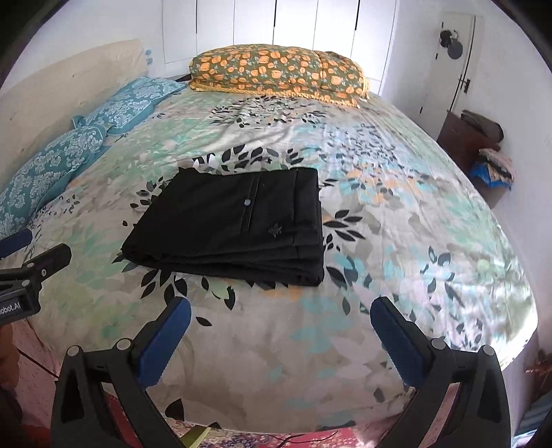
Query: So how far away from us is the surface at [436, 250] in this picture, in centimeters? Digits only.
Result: 34.0
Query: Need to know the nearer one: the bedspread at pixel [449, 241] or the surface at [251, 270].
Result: surface at [251, 270]
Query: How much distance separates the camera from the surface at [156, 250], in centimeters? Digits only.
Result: 27.3
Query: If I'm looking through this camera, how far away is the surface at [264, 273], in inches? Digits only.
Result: 11.1
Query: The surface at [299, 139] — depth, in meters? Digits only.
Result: 0.570
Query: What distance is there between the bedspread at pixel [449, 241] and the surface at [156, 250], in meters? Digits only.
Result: 0.559
